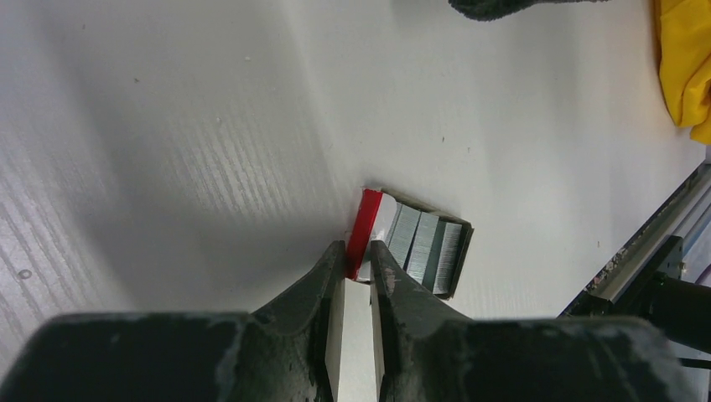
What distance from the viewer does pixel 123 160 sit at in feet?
0.343

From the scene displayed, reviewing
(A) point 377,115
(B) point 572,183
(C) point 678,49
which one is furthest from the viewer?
(C) point 678,49

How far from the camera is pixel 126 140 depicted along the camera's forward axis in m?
0.104

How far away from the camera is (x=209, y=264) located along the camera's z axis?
12.3 cm

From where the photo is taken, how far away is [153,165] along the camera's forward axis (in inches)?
4.29

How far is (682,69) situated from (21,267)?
45.3 centimetres

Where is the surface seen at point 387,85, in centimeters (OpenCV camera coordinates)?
(1.1, -5.1, 15.6)

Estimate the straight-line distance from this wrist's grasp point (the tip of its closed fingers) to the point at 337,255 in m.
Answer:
0.026

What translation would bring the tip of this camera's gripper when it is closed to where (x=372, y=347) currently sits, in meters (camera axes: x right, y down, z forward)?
(0.007, 0.051, 0.023)

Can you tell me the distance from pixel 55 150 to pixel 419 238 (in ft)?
0.441

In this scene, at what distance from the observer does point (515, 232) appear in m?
0.231

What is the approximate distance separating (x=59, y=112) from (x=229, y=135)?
1.74 inches

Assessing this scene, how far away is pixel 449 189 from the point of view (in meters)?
0.189

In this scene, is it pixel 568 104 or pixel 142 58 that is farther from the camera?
pixel 568 104

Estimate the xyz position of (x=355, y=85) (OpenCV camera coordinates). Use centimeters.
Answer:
(-0.3, -4.7, 14.7)

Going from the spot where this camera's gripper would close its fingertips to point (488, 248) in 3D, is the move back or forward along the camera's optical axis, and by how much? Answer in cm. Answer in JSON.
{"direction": "forward", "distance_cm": 6.6}

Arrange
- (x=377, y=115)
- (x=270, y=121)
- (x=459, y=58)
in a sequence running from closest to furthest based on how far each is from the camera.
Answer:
(x=270, y=121)
(x=377, y=115)
(x=459, y=58)

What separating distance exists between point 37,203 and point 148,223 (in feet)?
0.087

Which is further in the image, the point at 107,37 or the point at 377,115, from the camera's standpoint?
the point at 377,115

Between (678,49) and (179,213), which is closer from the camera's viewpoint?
(179,213)

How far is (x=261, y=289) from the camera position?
0.442 feet

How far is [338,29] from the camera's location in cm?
13.9

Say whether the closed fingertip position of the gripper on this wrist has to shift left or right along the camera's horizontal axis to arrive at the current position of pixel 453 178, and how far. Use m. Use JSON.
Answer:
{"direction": "right", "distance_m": 0.050}

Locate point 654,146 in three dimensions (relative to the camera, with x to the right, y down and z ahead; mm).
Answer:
(294, -56, 359)

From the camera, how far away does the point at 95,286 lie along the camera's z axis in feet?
0.342

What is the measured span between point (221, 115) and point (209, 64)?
0.62 inches

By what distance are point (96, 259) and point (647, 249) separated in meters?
0.480
